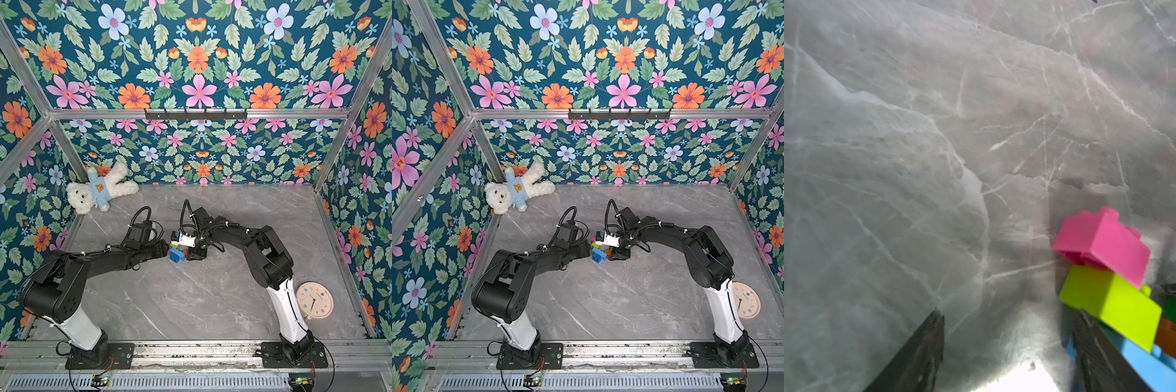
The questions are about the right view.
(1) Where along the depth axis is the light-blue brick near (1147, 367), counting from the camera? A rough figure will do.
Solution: I'd estimate 6cm.
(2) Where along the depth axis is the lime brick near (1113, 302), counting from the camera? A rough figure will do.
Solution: I'd estimate 9cm.
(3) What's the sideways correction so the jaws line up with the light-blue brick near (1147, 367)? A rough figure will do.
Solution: 4cm to the right.
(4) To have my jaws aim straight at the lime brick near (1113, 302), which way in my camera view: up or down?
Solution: Shift up.
